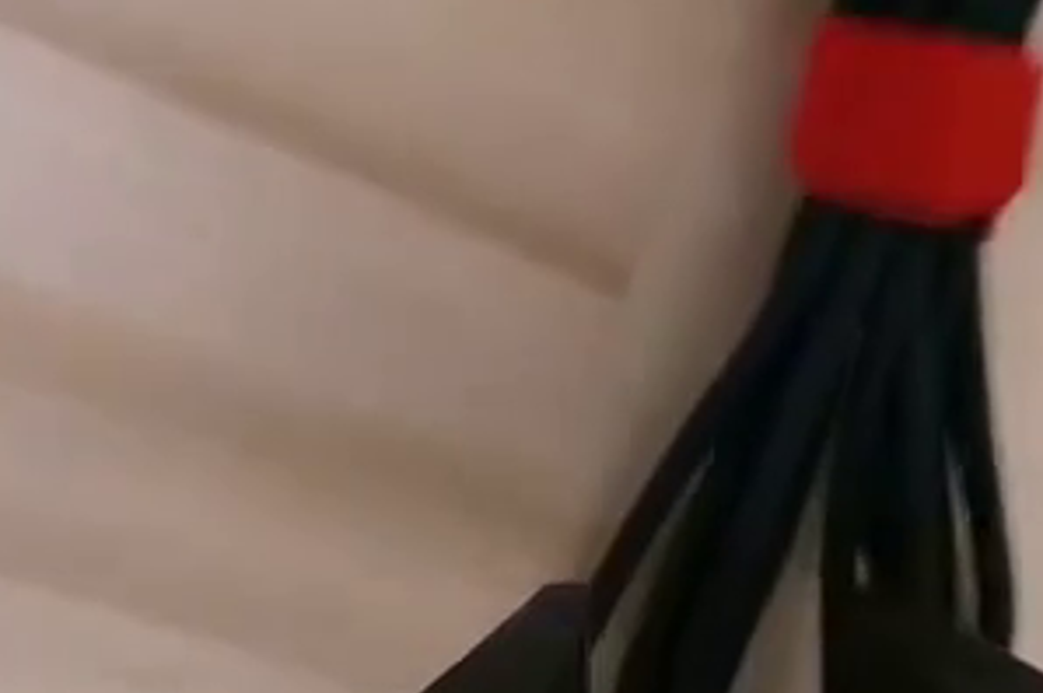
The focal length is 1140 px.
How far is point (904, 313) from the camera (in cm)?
12.0
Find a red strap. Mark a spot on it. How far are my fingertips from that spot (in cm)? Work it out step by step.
Where the fingertips would meet: at (732, 624), depth ≈ 10.9 cm
Red strap: at (915, 124), depth ≈ 11.2 cm
Forward = object depth - fingertip depth = 11.2 - 10.9 = 0.3 cm
Right of the fingertips ≈ 1.8 cm
Down from the fingertips ≈ -4.9 cm
Total distance = sqrt(forward^2 + right^2 + down^2) = sqrt(0.3^2 + 1.8^2 + (-4.9)^2) = 5.2 cm
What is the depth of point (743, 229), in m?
0.131
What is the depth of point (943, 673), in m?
0.084
